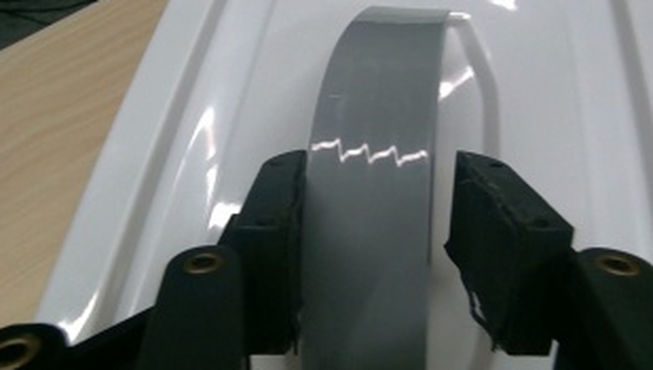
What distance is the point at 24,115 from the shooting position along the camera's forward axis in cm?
30.6

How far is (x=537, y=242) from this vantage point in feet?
0.24

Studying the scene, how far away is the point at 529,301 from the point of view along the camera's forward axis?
0.07 m

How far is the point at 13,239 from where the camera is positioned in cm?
27.1

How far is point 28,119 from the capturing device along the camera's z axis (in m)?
0.30

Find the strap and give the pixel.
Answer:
(377, 218)

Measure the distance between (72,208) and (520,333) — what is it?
0.27m

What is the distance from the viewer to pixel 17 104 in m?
0.31

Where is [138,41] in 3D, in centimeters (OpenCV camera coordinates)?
(-13.3, -10.2, 32.6)

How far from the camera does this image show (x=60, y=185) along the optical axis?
0.28 meters

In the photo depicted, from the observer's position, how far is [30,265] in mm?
264

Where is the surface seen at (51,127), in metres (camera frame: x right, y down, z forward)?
(-0.178, -0.037, 0.301)
